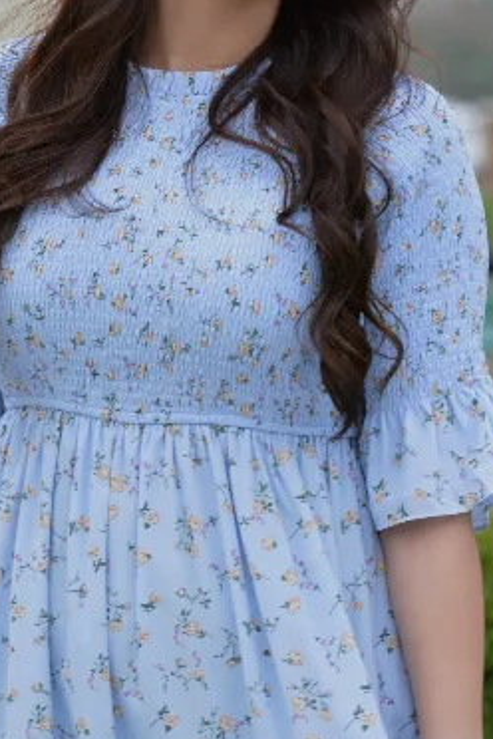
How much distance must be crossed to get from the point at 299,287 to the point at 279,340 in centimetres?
5

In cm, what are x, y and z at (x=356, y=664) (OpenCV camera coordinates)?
(10, 28, 375)

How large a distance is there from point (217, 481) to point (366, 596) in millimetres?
182

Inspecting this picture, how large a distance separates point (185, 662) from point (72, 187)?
1.59 feet

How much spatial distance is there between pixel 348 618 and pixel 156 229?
0.41 meters

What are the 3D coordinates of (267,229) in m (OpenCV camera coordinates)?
(0.02, -0.13, 3.79)

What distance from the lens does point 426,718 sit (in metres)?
3.76

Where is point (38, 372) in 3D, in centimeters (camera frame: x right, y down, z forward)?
(-20, 0, 390)

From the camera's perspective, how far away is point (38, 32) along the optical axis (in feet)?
13.4

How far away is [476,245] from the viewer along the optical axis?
3.90 meters

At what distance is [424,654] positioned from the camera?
377 cm

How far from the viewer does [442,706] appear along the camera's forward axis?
3747mm

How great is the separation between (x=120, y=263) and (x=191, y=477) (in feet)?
0.71

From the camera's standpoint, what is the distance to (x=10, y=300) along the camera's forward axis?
388 cm

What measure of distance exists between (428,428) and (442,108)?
0.35 meters

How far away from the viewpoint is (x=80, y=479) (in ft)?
12.5

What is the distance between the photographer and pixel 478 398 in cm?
387

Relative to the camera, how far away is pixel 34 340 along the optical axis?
12.7 ft
